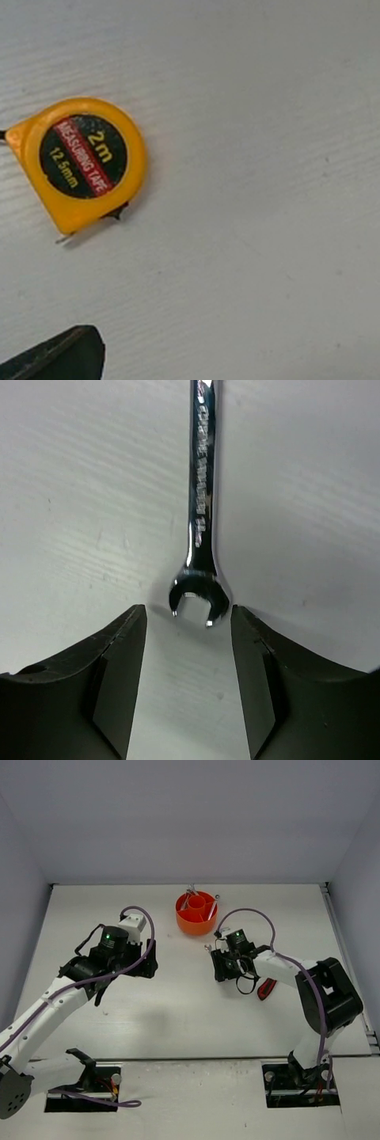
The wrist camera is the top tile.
the yellow-black tape measure at pixel (82, 163) depth (from camera) (metres):
0.299
straight-line distance the surface at (277, 66) to the yellow-black tape measure at pixel (82, 163) (metres):
0.112
depth at the surface at (93, 27) (metres):
0.326
direct distance the surface at (163, 46)–the surface at (296, 269) (metres):
0.132
depth to the surface at (306, 110) (metres):
0.325
